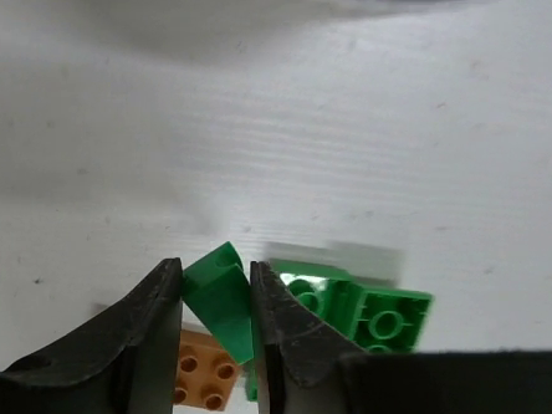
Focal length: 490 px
**What is the distance between the camera and the white table at (19, 136)? Round it.**
17 centimetres

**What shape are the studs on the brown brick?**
They are round.

**Out of the orange-brown brick at (205, 373) and the green lego brick at (220, 308), which one is the farther away?**
the orange-brown brick

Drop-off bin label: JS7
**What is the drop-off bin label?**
JS7

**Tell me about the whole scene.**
Two dark gripper fingers at the bottom of the view are holding a green plastic brick. More green bricks and a brown studded one are next to them on a whitish surface. The rest of the surface is mostly empty, with a few small marks on it and a blurry dark shape at the top edge.

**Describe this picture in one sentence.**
A dark gripper holds a green toy brick above a pale surface, with other green and brown toy bricks close by.

